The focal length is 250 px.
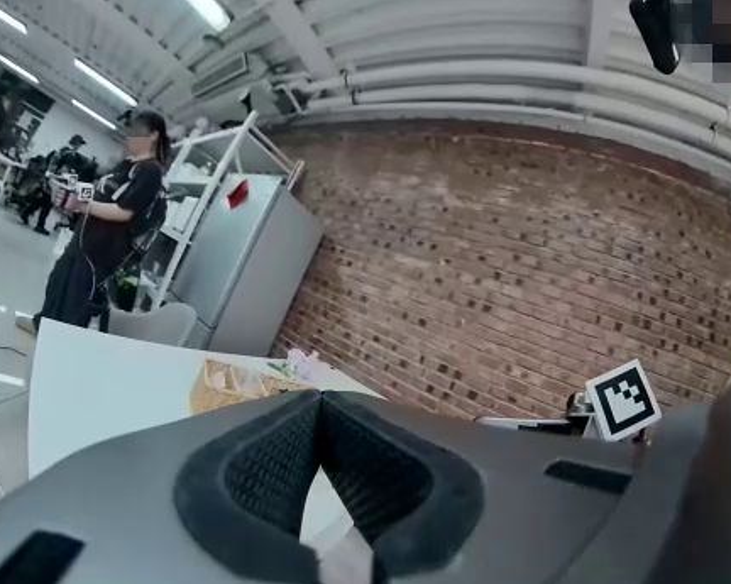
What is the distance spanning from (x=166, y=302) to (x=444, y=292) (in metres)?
1.637

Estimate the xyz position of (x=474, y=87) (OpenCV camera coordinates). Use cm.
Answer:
(72.6, -122.1, 127.3)

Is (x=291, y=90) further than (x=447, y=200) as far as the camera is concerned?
Yes

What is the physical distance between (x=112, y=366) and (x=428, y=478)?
611 mm

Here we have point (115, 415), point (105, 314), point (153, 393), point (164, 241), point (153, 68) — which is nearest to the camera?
point (115, 415)

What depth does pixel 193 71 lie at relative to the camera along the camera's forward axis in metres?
2.033

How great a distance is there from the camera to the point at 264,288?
53.71 inches

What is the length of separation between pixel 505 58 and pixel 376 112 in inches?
41.58

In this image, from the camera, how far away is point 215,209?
1323mm

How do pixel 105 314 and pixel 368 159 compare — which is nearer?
pixel 105 314

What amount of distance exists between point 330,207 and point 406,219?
587 mm

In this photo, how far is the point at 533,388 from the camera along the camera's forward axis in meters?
1.129

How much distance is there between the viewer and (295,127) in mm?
2237

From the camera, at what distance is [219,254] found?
120.1 centimetres

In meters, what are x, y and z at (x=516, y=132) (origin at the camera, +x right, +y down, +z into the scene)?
(1.038, -1.002, 1.428)

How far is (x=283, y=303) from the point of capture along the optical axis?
5.129 feet

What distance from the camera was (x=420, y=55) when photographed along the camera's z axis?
1.477 meters

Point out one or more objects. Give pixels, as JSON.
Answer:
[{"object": "box", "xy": [224, 383]}]
